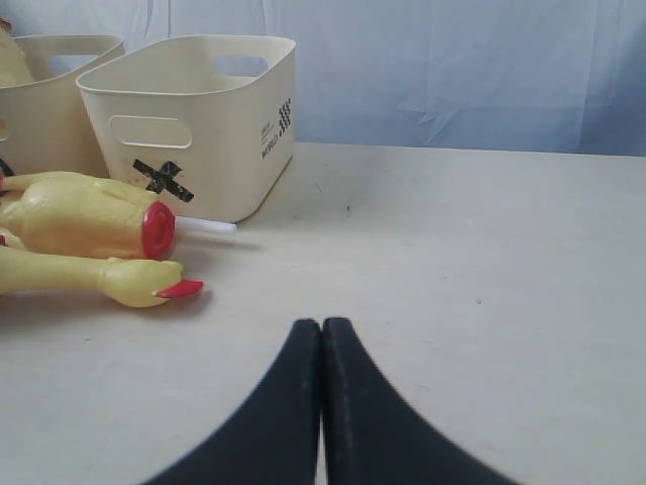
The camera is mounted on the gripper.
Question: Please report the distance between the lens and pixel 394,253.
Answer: 18.5 inches

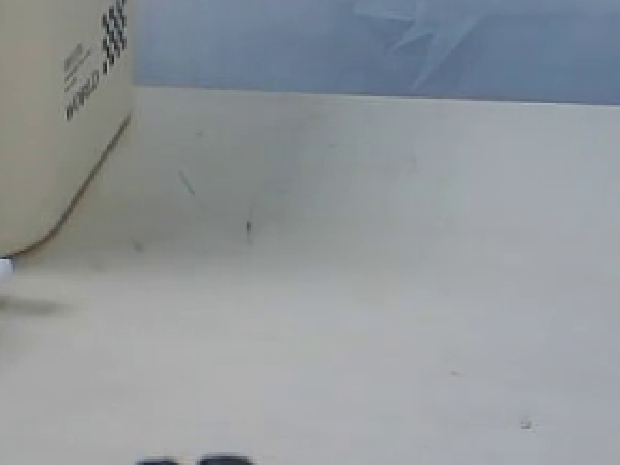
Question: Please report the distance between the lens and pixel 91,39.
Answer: 20.6 inches

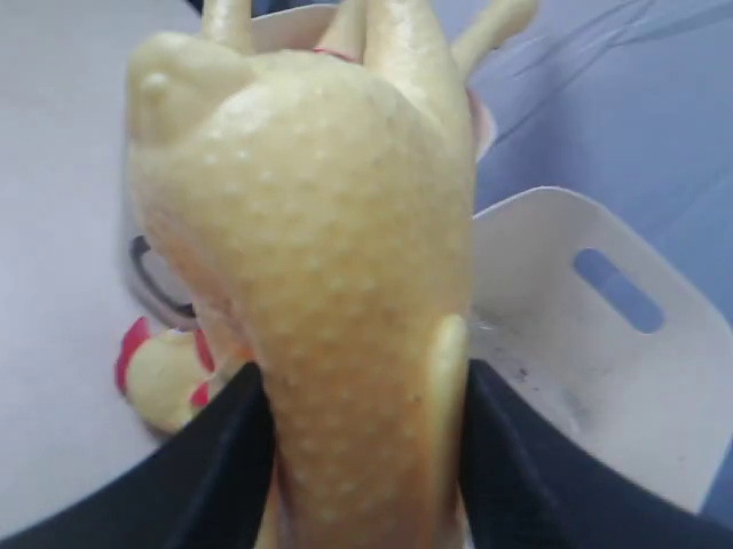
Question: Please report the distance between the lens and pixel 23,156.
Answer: 16.8 inches

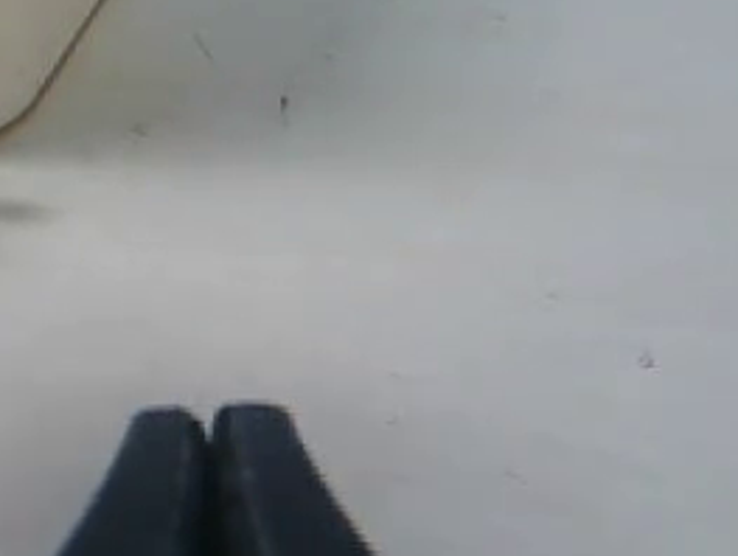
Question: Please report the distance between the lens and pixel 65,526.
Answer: 14.3 inches

